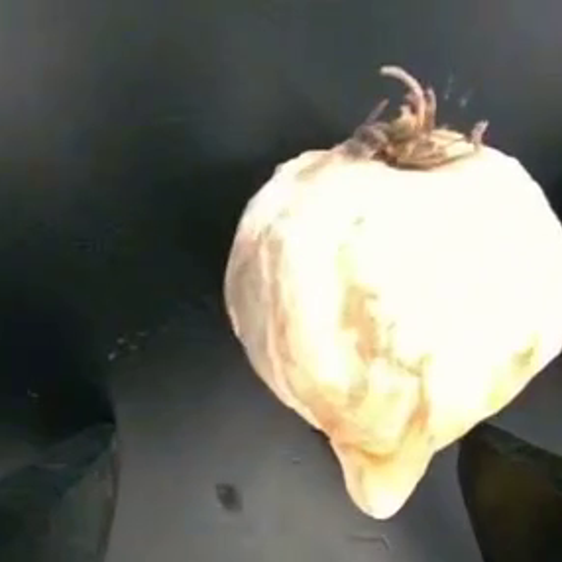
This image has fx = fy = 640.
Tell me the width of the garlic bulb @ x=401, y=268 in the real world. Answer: I'd put it at 4.0 centimetres.
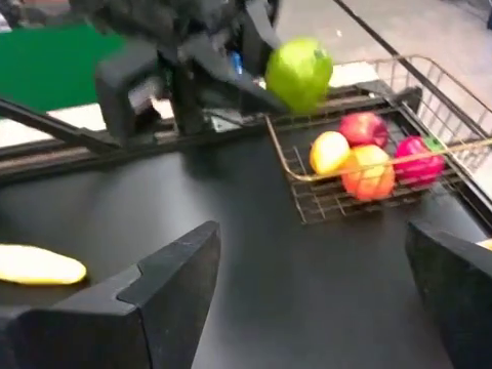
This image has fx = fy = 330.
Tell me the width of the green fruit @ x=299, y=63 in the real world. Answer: I'd put it at 4.4 centimetres.
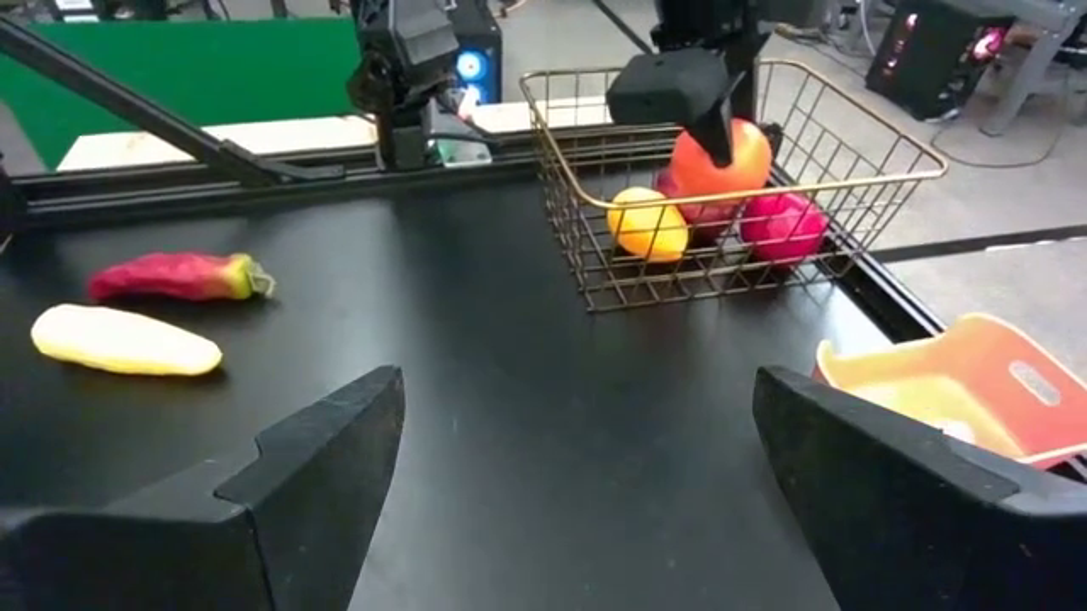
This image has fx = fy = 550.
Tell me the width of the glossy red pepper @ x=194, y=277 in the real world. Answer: I'd put it at 3.4 centimetres.
